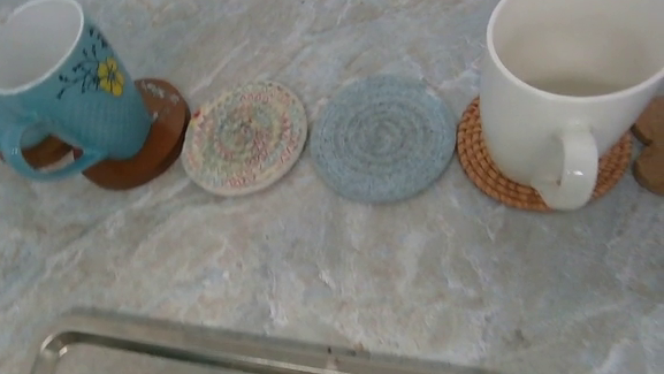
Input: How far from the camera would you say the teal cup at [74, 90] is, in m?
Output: 0.292 m.
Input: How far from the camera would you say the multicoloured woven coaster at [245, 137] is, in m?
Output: 0.360 m.
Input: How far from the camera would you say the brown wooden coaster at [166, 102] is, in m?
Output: 0.388 m.
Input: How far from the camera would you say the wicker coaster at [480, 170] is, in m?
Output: 0.301 m.
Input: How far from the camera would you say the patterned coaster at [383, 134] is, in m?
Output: 0.329 m.
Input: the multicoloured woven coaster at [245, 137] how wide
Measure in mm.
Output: 104 mm.
